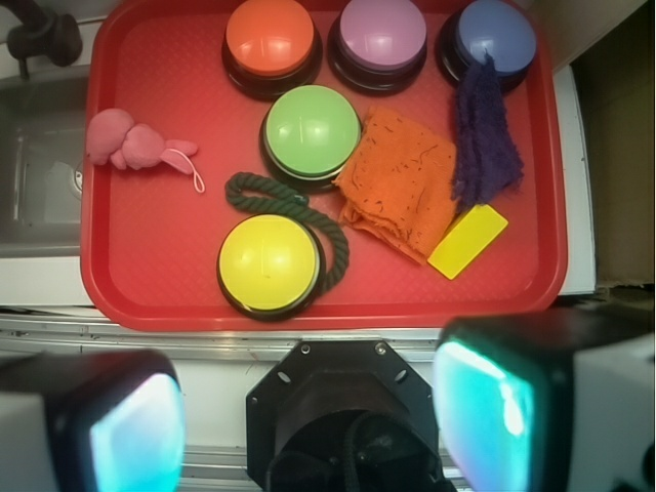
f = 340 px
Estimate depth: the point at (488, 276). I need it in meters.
0.294
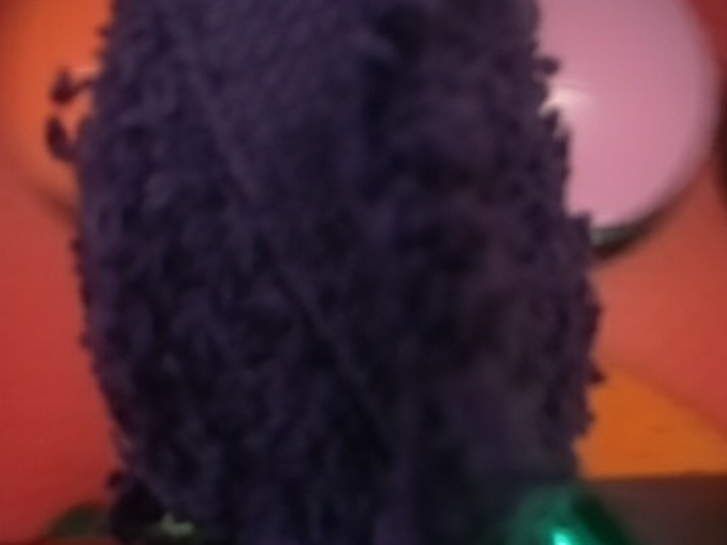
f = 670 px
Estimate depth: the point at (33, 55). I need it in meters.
0.153
